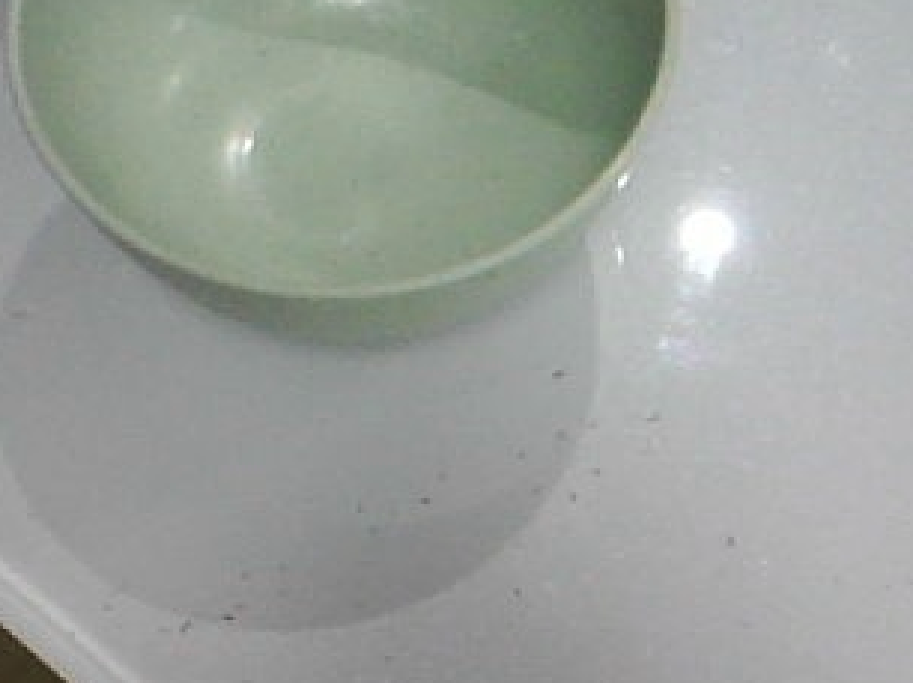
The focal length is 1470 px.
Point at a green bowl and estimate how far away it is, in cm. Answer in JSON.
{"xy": [341, 43], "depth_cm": 35.1}
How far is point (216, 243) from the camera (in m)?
0.331
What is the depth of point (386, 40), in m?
0.351
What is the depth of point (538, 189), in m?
0.336
